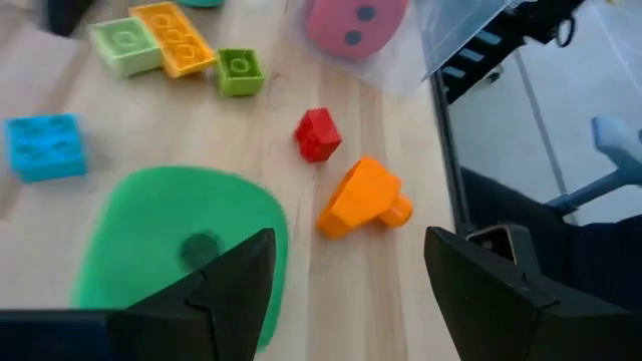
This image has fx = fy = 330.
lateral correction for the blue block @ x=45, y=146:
Left
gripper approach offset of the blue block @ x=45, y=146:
7.9cm
